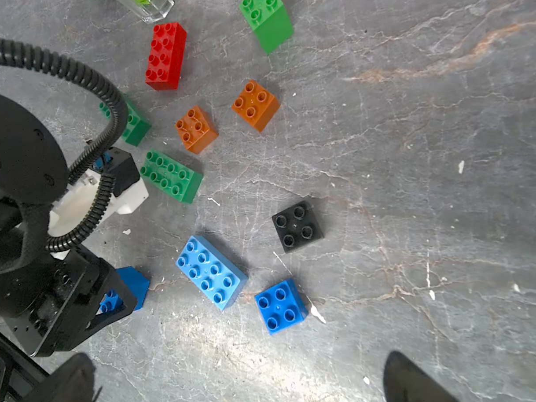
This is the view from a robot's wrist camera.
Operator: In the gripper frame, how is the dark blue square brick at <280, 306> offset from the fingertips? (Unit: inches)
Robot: Right by 1.3 in, then down by 3.6 in, then forward by 4.6 in.
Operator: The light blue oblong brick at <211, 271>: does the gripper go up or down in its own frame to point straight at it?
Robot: Down.
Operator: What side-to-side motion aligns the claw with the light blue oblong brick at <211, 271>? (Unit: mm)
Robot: Left by 26 mm.
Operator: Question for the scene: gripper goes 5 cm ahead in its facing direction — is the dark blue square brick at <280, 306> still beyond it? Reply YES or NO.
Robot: YES.
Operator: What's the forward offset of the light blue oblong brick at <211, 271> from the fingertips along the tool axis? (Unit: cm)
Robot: 14.8 cm.
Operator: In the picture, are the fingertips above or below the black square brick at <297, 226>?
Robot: Below.
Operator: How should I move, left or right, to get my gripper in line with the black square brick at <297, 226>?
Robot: Right.
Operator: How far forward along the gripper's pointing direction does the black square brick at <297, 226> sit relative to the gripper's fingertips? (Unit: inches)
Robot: 5.7 in.
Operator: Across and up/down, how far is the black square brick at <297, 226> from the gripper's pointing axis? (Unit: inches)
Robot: Right by 1.8 in, then down by 1.5 in.
